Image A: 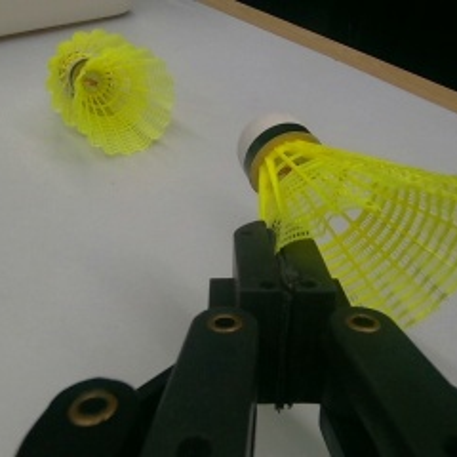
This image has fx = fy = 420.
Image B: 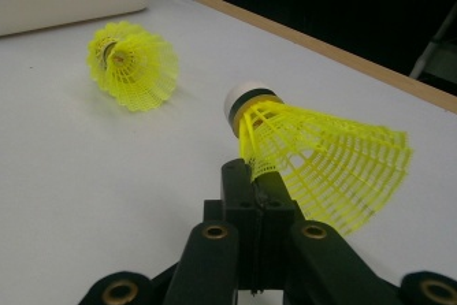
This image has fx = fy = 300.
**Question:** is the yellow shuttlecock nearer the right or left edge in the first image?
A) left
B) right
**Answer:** A

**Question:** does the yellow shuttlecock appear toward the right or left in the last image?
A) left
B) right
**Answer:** A

